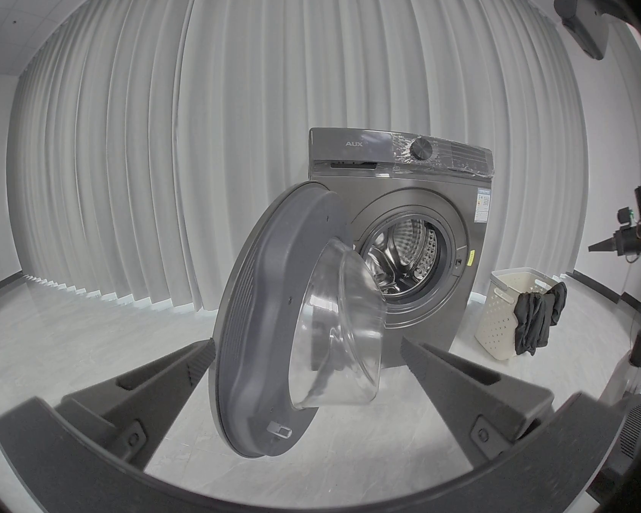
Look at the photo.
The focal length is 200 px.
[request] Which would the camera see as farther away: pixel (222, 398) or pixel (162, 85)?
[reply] Pixel (162, 85)
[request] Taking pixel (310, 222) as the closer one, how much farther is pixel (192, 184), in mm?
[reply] 602mm
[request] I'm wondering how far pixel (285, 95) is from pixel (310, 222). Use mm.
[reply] 956mm
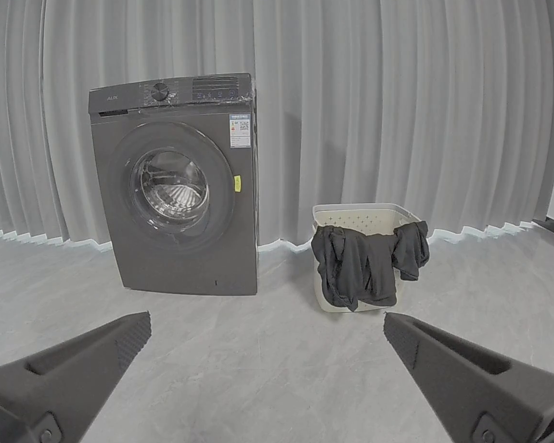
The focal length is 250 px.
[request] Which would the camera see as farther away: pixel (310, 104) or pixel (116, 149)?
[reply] Pixel (310, 104)
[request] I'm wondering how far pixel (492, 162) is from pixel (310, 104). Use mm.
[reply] 1250mm
